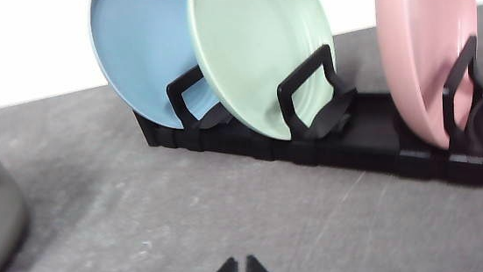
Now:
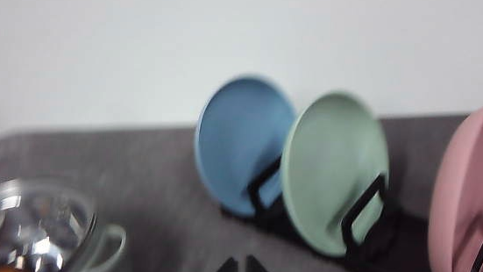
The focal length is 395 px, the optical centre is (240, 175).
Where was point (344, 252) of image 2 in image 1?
[288, 137]
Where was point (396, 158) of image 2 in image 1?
[347, 60]
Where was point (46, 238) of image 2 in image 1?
out of view
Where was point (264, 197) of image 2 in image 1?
[194, 111]
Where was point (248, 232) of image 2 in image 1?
[178, 153]
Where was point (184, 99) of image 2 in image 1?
hidden
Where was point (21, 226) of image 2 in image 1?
out of view
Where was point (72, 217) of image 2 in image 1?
out of view
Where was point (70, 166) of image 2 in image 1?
out of view
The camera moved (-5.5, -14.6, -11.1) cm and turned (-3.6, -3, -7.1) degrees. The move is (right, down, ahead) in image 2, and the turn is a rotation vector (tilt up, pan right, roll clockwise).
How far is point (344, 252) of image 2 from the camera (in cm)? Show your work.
Same point in image 1: (288, 137)
Lens distortion: small
With the camera's turn undone = (288, 137) rotated by (3.6, 3, 7.1) degrees = (316, 119)
Parallax in y = 119 − 252 = -133 px
Pixels from centre = 119 − 175 = -56 px
Depth = (focal length × move down − pixels from centre × move ahead) ÷ parallax = (395 × (-14.6) − (-56) × (-11.1)) ÷ (-133) = (-5767 − 621.6) ÷ (-133) = -6388.6 ÷ (-133) = 48.0 cm
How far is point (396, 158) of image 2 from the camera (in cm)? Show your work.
Same point in image 1: (347, 60)
Lens distortion: small
With the camera's turn undone = (347, 60) rotated by (3.6, 3, 7.1) degrees = (387, 46)
Parallax in y = 46 − 158 = -112 px
Pixels from centre = 46 − 175 = -129 px
Depth = (focal length × move down − pixels from centre × move ahead) ÷ parallax = (395 × (-14.6) − (-129) × (-11.1)) ÷ (-112) = (-5767 − 1431.9) ÷ (-112) = -7198.9 ÷ (-112) = 64.3 cm
